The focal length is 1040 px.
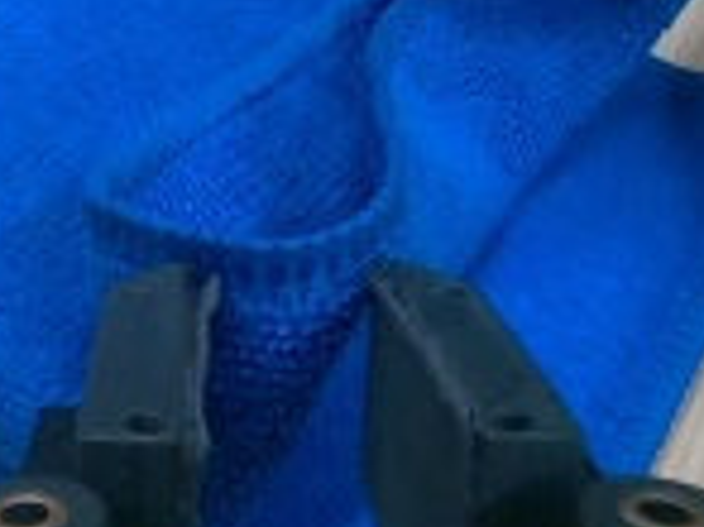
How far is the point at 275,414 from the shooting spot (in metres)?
0.107

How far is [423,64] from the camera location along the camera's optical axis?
0.509 feet

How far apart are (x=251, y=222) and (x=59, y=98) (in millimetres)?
55

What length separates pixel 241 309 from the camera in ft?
0.338

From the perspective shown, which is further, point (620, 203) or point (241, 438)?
point (620, 203)

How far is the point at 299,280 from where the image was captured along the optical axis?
103 millimetres

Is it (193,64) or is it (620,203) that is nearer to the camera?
(193,64)

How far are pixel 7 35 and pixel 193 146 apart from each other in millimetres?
52

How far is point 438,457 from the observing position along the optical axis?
0.266 ft

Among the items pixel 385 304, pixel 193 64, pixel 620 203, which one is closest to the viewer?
pixel 385 304

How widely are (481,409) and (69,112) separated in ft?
0.335

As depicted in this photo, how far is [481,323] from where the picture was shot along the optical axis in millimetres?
93

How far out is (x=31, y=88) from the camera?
15.9cm

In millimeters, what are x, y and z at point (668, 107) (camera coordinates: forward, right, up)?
(205, 57, 29)

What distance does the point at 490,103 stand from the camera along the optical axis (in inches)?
6.29

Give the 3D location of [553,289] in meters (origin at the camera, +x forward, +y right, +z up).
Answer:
(0.176, 0.031, -0.004)

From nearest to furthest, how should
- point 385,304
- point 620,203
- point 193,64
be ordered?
point 385,304, point 193,64, point 620,203

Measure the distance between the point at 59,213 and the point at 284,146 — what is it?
0.123 ft

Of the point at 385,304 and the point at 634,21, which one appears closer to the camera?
the point at 385,304

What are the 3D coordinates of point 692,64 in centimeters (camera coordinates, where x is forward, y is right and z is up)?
(22.3, 6.6, 4.0)

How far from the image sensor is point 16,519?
6.7 centimetres

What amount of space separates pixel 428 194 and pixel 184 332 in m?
0.061

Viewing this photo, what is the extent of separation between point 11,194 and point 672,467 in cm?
11.0
